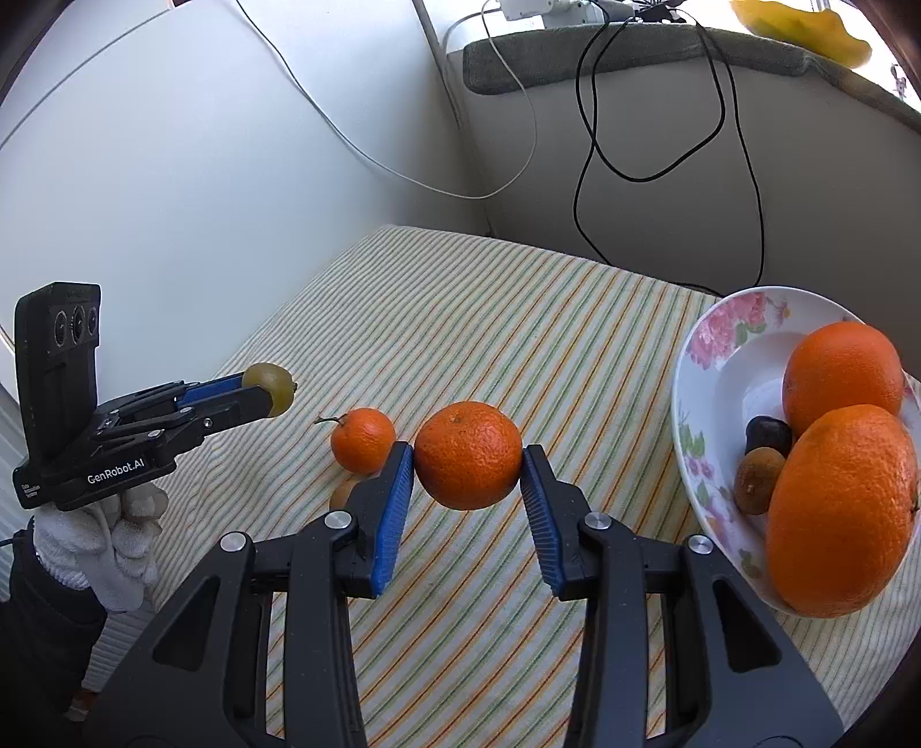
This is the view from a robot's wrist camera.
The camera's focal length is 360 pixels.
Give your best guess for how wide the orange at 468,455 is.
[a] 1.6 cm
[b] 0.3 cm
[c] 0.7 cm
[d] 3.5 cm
[d] 3.5 cm
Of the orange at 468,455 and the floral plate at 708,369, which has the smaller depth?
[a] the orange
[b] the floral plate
[a] the orange
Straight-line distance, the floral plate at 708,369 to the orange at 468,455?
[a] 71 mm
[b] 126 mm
[b] 126 mm
